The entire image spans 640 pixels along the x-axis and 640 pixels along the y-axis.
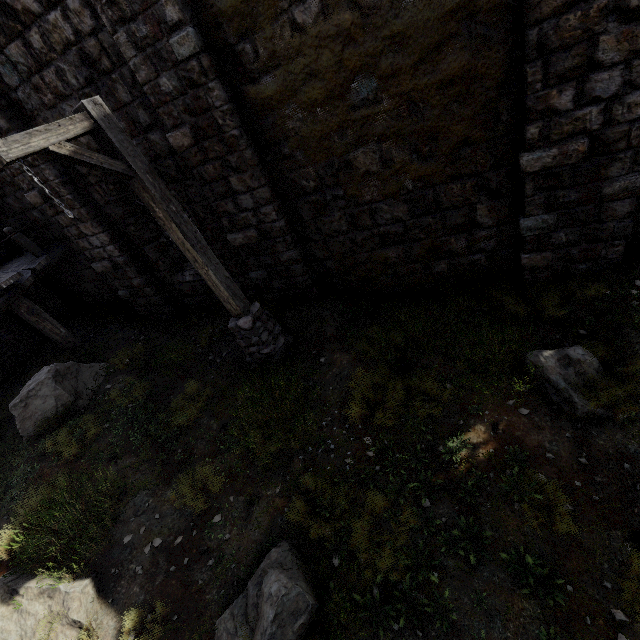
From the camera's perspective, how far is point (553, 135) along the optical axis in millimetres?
4156

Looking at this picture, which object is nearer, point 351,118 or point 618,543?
point 618,543

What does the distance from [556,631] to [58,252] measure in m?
12.2

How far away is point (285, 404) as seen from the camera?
5.41 metres

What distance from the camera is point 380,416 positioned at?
459 centimetres

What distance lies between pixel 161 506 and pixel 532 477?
16.9ft

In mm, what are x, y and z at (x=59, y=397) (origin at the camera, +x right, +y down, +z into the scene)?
(-5638, 1677, 6926)

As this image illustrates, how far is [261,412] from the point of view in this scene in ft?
18.8

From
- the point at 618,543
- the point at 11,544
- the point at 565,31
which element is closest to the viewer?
the point at 618,543

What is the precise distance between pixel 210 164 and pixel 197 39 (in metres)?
1.72

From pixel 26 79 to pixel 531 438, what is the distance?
33.8ft

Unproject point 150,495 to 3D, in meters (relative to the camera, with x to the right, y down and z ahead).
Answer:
(-2.66, 2.75, 5.02)

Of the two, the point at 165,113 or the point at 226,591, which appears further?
the point at 165,113

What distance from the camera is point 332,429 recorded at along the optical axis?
5.03m

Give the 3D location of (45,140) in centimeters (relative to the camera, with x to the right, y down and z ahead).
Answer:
(-302, -198, 352)

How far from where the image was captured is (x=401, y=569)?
11.2 feet

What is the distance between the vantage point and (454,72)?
423 centimetres

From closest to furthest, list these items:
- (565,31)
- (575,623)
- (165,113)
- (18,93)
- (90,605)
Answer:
(575,623) < (565,31) < (90,605) < (165,113) < (18,93)

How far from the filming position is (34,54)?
18.3 ft

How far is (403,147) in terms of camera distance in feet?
16.5

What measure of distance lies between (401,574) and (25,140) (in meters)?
6.11

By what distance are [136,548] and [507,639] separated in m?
4.51
